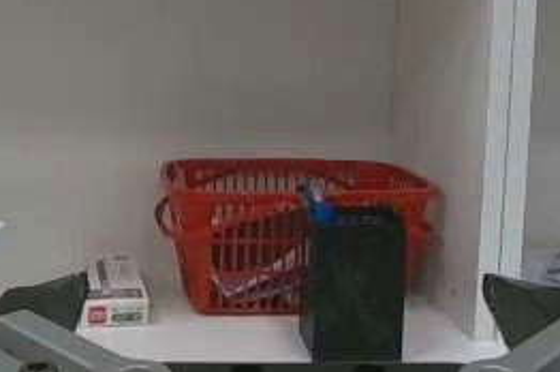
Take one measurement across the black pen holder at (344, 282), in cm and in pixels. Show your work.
True size ≈ 7.6 cm
Edges: (304, 280), (404, 285)
Size in the image = sqrt((404 - 304)^2 + (285 - 280)^2) = 100 px
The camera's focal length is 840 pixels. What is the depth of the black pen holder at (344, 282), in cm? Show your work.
Depth = focal length * true size / size in the image = 840 * 7.6 / 100 = 63.8 cm
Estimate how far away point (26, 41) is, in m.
0.84
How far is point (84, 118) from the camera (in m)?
0.86
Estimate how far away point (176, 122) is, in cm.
87.6
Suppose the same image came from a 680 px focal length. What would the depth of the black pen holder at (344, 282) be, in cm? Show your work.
Depth = focal length * true size / size in the image = 680 * 7.6 / 100 = 51.7 cm
